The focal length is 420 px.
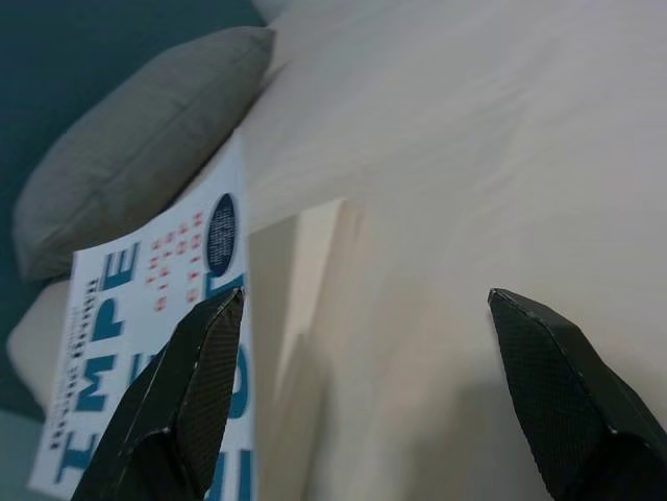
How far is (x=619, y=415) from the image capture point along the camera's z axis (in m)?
0.066

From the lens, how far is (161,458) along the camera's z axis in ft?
0.221

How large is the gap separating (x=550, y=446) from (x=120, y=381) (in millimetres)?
207

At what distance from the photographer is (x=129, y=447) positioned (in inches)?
2.50

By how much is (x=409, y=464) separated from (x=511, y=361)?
47mm

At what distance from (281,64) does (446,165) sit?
45.3 centimetres

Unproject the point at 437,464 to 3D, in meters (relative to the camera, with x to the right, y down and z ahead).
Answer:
(0.028, 0.059, 0.117)

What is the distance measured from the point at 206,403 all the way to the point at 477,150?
18.0cm

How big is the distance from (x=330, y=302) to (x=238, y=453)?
68mm

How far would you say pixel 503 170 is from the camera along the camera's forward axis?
192 millimetres

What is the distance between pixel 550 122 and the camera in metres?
0.196

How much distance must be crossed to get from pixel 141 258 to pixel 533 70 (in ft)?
0.795

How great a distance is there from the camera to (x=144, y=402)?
71mm

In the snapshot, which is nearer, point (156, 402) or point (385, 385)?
point (156, 402)

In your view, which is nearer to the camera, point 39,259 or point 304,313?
point 304,313

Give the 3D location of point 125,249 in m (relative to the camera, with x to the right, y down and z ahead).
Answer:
(-0.129, 0.001, 0.267)

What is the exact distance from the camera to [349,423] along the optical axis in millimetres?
146

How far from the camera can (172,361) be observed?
79 millimetres

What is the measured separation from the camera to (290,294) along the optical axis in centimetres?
19.0

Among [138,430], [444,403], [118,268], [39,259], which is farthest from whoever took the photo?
[39,259]

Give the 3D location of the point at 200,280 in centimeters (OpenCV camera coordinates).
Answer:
(-6.0, 1.4, 19.4)

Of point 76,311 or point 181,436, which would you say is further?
point 76,311

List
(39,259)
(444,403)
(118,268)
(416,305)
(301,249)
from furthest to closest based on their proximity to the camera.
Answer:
(39,259)
(118,268)
(301,249)
(416,305)
(444,403)
